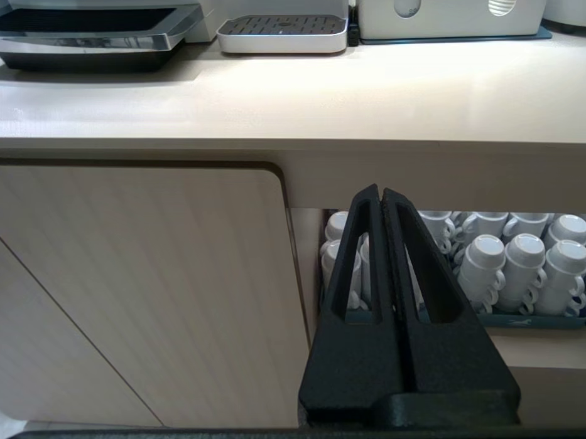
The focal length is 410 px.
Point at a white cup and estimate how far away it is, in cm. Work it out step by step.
Location: (527, 223)
Edge pixels: (503, 227), (544, 227)
Span in pixels = 544 - 503 = 41 px
Real span ~ 7.7 cm
Depth = focal length * real span / span in pixels = 410 * 7.7 / 41 = 77.0 cm
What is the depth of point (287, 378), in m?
0.794
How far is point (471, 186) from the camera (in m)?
0.457
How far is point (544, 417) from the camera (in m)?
0.896
